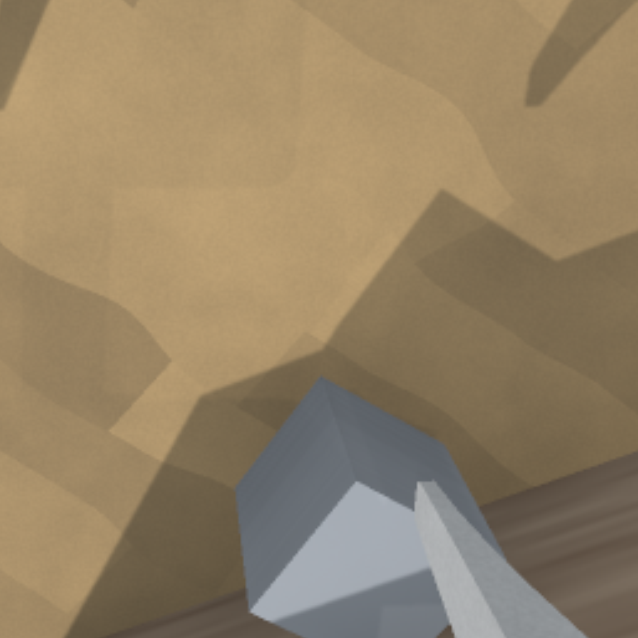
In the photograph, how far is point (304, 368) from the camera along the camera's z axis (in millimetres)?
183

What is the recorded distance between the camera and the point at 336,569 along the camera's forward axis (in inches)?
6.39

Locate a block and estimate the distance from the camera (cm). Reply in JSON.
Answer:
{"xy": [348, 530], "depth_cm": 15.8}

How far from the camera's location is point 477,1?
5.95 inches

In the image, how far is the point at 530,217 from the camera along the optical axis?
175mm

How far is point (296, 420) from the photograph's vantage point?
0.18 metres
